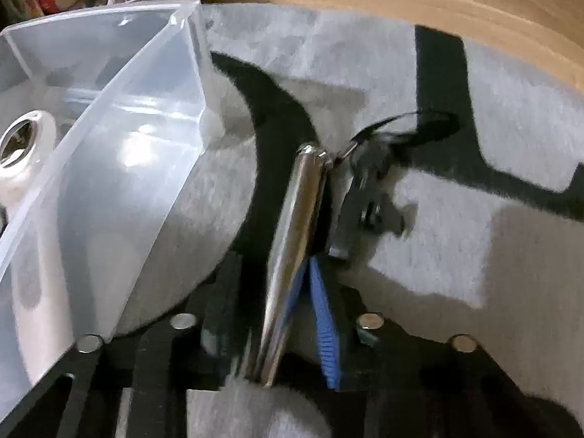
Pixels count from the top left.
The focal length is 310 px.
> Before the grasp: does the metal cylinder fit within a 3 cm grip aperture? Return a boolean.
true
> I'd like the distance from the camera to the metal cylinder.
13.7 cm
